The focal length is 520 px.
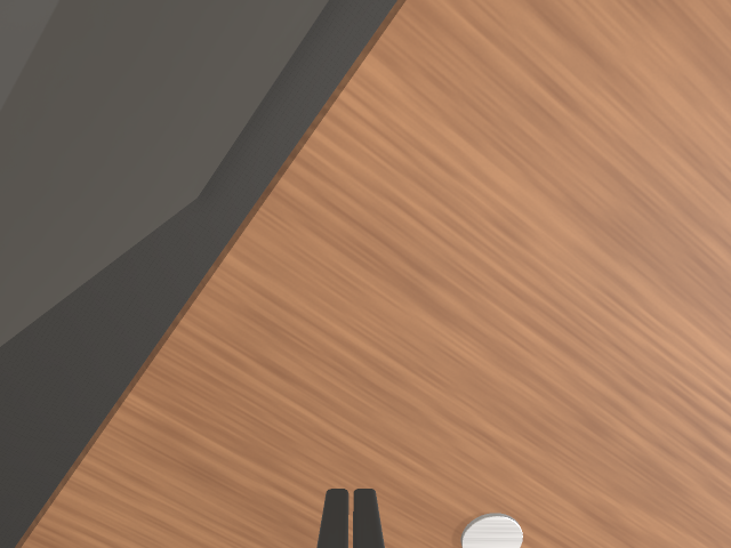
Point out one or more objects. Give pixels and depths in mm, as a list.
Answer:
- coin (492, 532): 210 mm

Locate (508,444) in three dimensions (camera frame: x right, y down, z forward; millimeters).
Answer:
(55, 65, 199)

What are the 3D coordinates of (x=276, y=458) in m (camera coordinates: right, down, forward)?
(-0.033, 0.069, 0.195)

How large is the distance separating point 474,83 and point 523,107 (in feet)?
0.056

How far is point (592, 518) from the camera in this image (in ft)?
0.700

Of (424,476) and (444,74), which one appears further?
(424,476)

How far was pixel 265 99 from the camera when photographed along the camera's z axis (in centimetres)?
97.7

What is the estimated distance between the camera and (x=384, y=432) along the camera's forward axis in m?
0.194

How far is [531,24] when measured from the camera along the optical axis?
0.151 m

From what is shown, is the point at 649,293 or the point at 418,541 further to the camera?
the point at 418,541

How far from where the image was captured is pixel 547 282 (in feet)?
0.584

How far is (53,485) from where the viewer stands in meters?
1.228

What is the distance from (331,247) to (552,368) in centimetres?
9.2

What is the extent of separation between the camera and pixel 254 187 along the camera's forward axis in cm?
102.9

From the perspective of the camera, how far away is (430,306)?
0.585 feet

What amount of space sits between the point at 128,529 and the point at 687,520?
22.6cm

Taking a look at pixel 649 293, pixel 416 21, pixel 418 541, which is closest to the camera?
pixel 416 21

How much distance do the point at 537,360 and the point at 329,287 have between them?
80 mm
